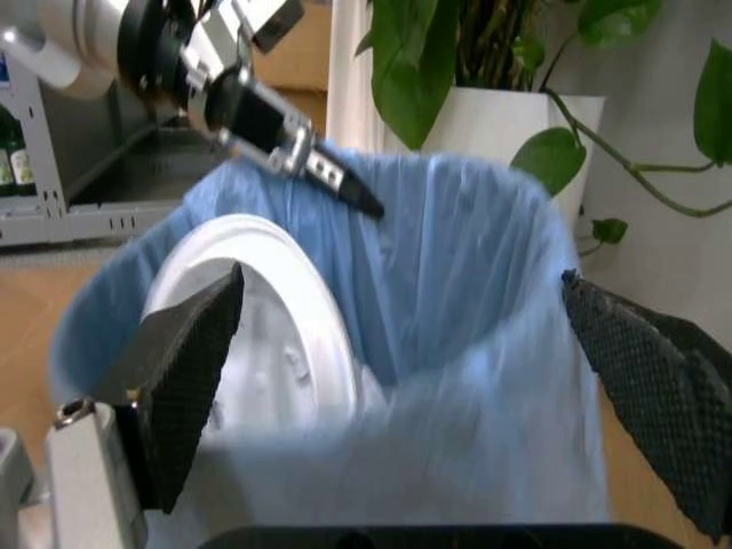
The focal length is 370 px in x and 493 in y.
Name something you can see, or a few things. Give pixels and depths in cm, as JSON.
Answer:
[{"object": "light blue bag liner", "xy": [480, 287], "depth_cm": 25.9}]

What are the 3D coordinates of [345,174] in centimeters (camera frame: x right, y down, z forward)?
(-1.4, -5.7, 27.5)

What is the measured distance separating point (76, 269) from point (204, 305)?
50.36 inches

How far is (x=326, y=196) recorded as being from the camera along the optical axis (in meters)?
0.28

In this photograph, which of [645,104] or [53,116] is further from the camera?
[53,116]

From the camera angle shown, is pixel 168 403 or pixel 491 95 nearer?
pixel 168 403

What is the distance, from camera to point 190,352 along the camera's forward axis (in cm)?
8.5

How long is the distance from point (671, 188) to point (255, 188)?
828 millimetres

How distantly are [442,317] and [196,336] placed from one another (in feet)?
0.73

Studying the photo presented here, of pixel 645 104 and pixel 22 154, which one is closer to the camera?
pixel 645 104

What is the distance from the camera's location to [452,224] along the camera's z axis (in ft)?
0.89

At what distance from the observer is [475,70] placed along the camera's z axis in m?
0.59

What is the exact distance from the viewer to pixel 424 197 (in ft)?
0.91

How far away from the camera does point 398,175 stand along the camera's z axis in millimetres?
283

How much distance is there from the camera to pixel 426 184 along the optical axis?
27.7 centimetres

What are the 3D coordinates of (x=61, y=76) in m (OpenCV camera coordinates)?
(-0.240, -0.119, 0.287)

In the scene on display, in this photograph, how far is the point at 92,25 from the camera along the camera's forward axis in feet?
0.84

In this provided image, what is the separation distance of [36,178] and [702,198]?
159.3 cm
